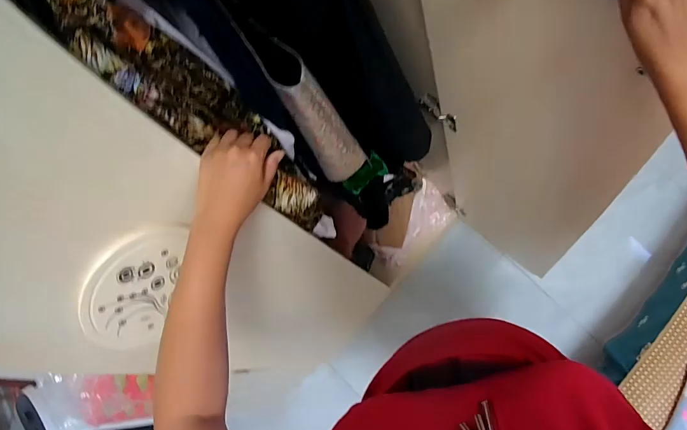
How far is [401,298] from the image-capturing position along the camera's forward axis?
152.1cm

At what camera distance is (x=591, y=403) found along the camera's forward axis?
22.4cm

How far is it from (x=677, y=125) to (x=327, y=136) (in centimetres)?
46.4

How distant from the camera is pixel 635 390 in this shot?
728 millimetres

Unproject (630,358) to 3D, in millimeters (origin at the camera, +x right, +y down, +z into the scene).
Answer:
(879, 442, 917)

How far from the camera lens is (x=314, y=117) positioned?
0.55 metres

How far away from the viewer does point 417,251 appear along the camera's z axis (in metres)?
1.45

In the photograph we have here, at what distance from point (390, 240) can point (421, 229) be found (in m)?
0.19

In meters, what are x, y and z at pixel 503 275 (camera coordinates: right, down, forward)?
(0.595, 0.223, 1.365)

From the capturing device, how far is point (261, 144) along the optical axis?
453 millimetres

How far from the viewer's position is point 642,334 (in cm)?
93.1

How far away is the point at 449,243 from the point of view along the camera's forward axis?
4.735 feet

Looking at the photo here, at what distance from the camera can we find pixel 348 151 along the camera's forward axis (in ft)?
2.13

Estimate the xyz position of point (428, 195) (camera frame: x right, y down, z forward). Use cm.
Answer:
(30.4, -7.3, 138.8)
